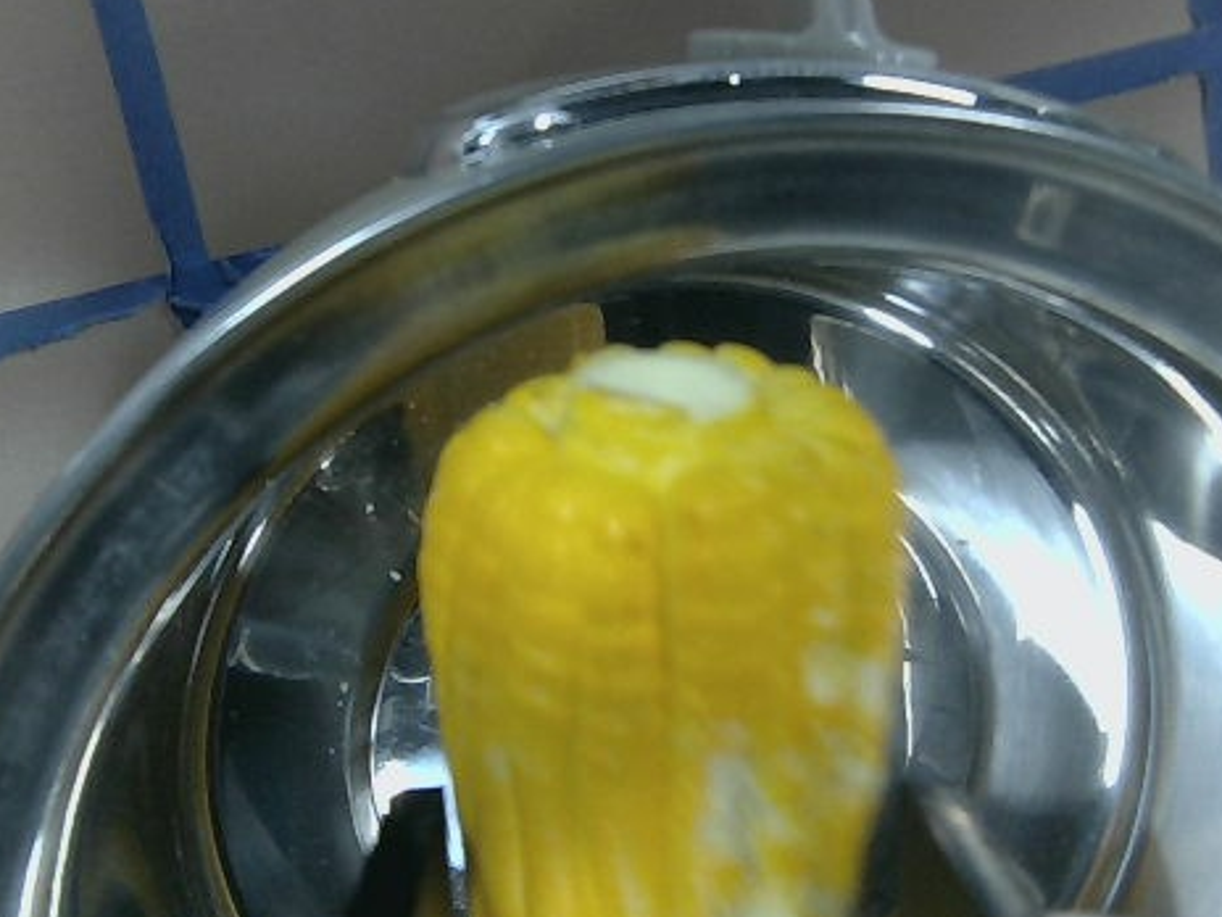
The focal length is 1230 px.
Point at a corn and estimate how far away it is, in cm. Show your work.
Location: (662, 528)
Edge pixels: (438, 691), (891, 691)
Span in the image = 891 − 438 = 453 px
True span ≈ 5.7 cm
Depth = focal length × true span ÷ span in the image = 1230 × 5.7 ÷ 453 = 15.5 cm
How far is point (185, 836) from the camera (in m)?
0.22
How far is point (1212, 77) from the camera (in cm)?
29.2
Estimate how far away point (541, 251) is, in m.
0.16
